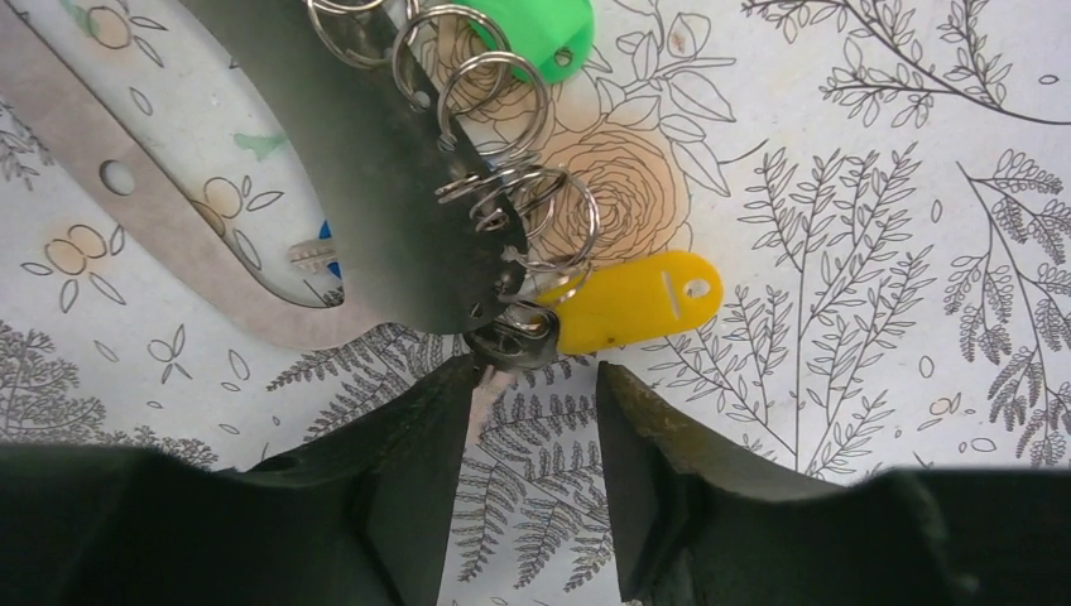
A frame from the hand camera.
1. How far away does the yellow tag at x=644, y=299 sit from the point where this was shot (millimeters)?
139mm
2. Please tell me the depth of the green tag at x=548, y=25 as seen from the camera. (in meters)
0.110m
